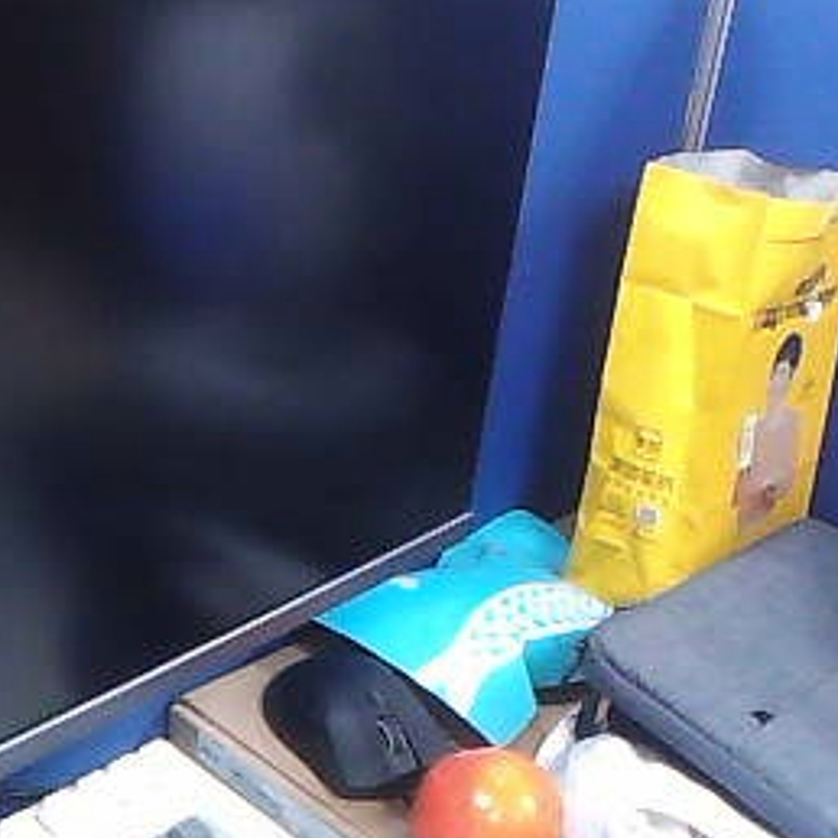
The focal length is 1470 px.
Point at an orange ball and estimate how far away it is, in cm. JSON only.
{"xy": [485, 816], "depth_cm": 70.8}
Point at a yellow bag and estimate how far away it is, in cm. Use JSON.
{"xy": [745, 241], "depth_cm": 83.8}
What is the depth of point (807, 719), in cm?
78.8
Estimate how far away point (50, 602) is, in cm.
52.4
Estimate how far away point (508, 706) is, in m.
0.830
